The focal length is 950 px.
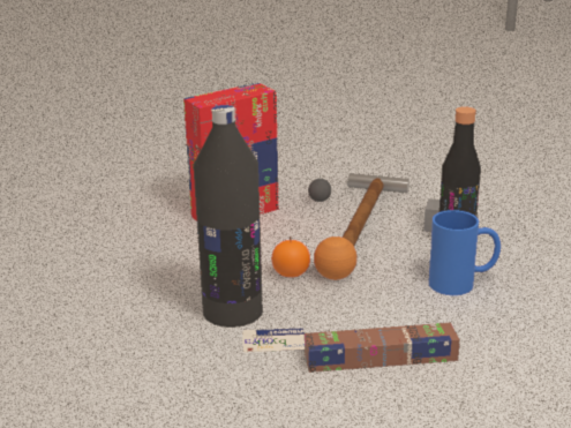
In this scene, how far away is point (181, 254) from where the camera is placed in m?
1.54

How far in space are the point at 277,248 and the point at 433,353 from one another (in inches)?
12.45

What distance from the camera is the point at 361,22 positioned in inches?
111.77

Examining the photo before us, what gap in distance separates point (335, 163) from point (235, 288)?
620mm

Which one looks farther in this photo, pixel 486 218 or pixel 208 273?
pixel 486 218

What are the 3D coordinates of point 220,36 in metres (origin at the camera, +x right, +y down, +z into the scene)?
(-0.186, -0.510, 2.738)

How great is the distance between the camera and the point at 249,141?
5.257 feet

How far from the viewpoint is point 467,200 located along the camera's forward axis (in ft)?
4.90

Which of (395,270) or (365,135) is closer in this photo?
(395,270)

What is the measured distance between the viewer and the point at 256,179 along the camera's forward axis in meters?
1.28

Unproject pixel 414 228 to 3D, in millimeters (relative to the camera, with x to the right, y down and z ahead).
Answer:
(218, 25, 1614)

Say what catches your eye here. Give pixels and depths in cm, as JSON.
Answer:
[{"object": "ball", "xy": [335, 257], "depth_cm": 142.2}, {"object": "bottle", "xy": [461, 167], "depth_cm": 147.2}, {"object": "card", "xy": [273, 339], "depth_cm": 131.2}]

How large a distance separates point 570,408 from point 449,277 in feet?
0.97

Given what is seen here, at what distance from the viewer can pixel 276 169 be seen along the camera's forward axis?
1.65 m

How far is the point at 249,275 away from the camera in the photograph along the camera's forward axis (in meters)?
1.32

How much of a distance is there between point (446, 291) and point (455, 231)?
0.328 feet

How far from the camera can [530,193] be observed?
1.74 meters
